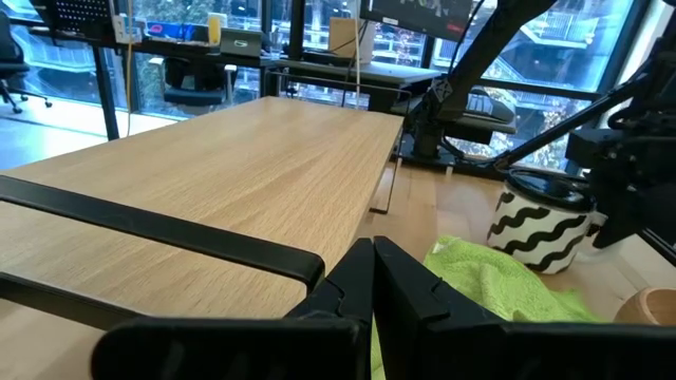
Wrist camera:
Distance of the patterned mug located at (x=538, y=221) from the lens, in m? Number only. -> 0.394
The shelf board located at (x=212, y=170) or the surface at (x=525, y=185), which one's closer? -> shelf board located at (x=212, y=170)
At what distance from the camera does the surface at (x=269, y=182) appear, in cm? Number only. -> 21.1
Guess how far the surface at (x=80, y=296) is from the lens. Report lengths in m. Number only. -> 0.107
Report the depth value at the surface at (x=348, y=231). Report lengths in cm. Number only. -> 16.4
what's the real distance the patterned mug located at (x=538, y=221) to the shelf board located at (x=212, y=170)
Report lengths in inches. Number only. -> 14.2
